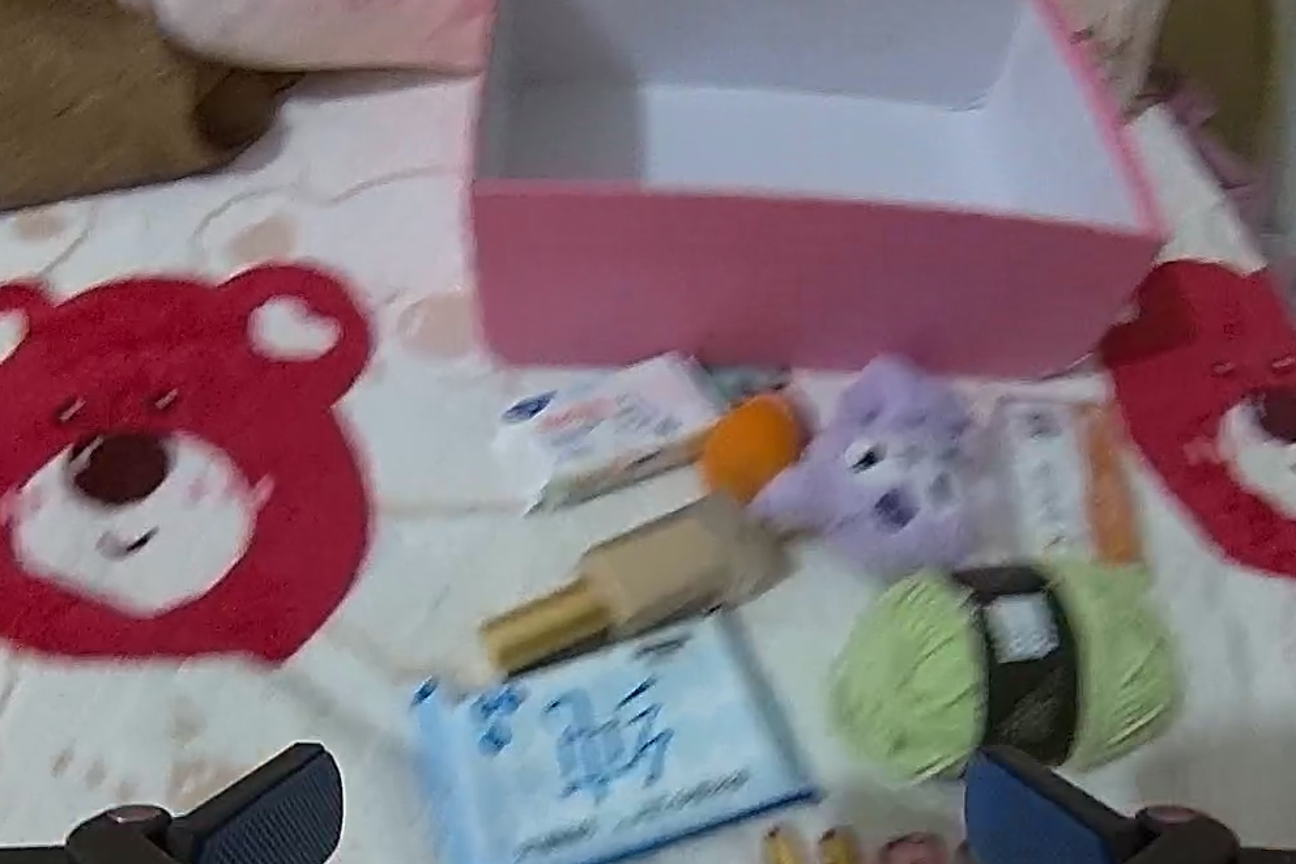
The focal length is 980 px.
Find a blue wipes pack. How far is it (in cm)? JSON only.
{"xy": [609, 766], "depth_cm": 34.3}
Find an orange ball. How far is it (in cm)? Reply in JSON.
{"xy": [750, 447], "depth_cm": 38.8}
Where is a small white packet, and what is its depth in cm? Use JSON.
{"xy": [609, 426], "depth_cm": 40.3}
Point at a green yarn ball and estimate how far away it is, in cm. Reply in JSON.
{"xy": [1005, 667], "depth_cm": 31.1}
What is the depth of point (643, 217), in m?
0.341
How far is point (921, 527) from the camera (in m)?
0.385
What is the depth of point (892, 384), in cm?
41.0
